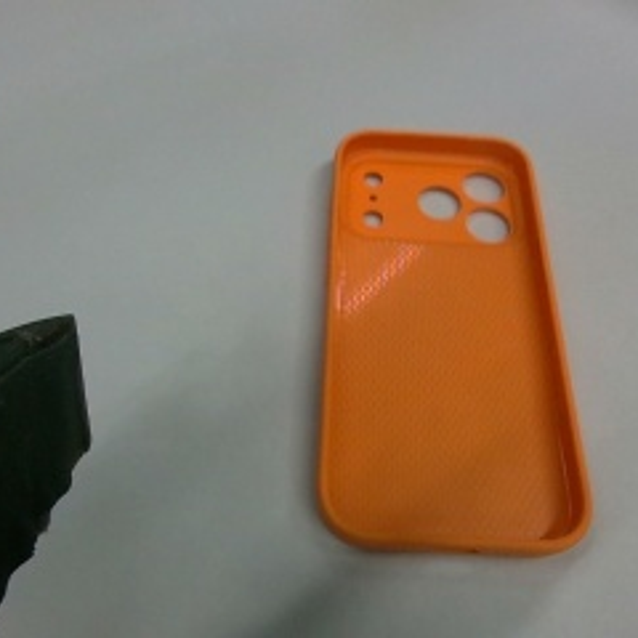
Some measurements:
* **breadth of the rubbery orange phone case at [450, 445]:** 8 centimeters.
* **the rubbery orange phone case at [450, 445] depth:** 17 centimeters.
